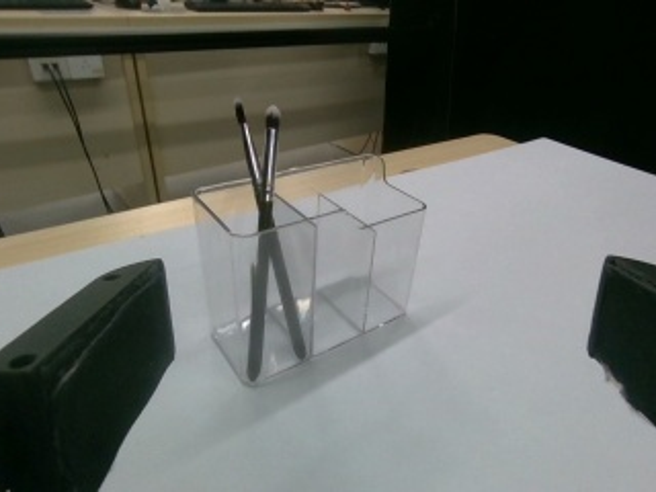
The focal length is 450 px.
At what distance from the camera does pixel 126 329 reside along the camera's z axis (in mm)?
73

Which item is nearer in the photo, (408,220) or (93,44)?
(408,220)

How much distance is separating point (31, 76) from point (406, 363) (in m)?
1.289

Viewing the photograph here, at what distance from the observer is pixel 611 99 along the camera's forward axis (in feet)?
3.368

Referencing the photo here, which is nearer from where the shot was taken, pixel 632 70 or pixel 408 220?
pixel 408 220

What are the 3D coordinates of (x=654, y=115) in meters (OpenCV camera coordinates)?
(0.719, -0.286, 0.954)

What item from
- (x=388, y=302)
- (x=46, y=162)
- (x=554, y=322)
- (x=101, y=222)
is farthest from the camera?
(x=46, y=162)

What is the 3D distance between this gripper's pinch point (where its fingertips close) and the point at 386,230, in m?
0.147

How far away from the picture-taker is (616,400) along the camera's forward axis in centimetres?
25.7

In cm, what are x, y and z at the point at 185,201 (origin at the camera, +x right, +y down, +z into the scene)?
(-15.8, -4.9, 49.6)

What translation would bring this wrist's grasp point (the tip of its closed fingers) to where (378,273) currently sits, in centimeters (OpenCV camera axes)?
(1.9, 0.9, 15.9)

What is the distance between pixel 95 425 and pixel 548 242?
0.424 metres

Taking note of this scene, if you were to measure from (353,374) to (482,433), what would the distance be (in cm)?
7.8

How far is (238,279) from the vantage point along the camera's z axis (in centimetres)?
21.6

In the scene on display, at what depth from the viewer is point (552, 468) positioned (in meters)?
0.220

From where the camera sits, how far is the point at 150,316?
81 millimetres

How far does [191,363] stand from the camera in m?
0.269

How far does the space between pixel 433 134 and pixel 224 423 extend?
4.835 ft

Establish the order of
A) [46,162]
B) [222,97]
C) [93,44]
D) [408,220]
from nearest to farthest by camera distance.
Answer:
[408,220], [93,44], [46,162], [222,97]

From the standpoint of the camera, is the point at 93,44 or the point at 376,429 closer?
the point at 376,429

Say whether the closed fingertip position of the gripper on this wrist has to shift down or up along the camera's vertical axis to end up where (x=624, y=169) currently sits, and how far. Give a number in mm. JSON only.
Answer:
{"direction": "up", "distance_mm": 109}

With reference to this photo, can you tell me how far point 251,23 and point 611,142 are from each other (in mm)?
1068

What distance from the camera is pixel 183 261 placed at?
359 millimetres

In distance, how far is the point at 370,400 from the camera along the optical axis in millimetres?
251

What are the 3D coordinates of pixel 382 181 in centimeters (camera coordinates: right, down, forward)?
(3.7, -4.3, 29.8)

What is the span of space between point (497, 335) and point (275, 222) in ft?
0.558

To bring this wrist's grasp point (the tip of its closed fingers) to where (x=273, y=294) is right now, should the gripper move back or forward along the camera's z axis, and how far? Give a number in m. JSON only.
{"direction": "forward", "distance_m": 0.116}
